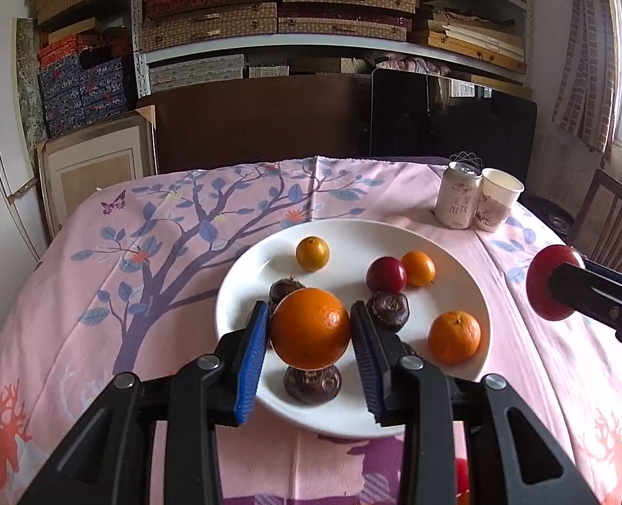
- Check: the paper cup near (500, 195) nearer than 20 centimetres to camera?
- No.
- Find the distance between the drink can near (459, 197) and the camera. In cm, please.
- Roughly 36.3 centimetres.
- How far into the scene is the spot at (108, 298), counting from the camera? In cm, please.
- Roughly 27.0 centimetres.
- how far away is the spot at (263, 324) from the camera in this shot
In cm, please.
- Roughly 11.3 centimetres.
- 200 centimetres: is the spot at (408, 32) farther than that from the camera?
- No.
